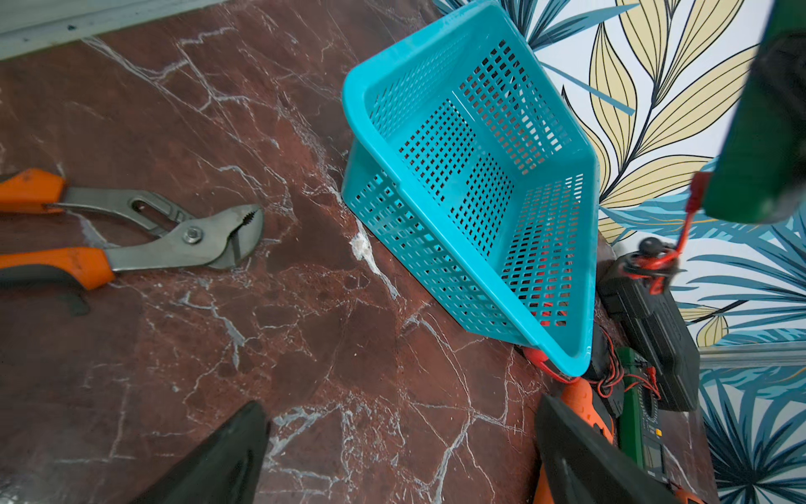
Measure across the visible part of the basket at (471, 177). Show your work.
Physical size ≈ 26.4 cm
Edge pixels: (388, 48), (588, 363)
Size in pixels = √((588 − 388)² + (363 − 48)²) = 373 px
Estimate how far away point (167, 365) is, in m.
0.160
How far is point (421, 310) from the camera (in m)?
0.276
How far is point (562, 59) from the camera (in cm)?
49.6
